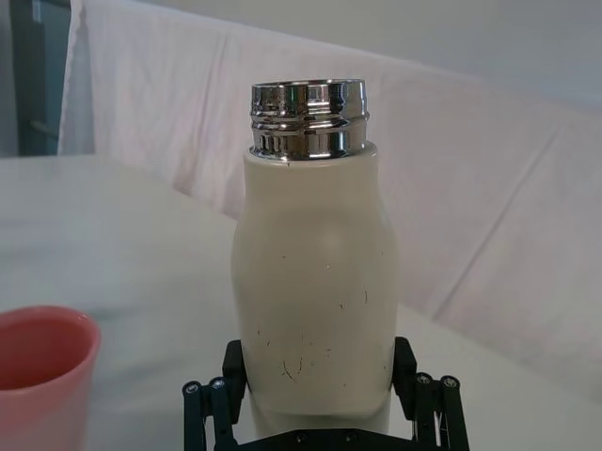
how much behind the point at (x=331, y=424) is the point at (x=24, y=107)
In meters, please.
0.868 m

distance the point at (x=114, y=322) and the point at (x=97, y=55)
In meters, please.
0.696 m

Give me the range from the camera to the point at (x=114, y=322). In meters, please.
0.342 m

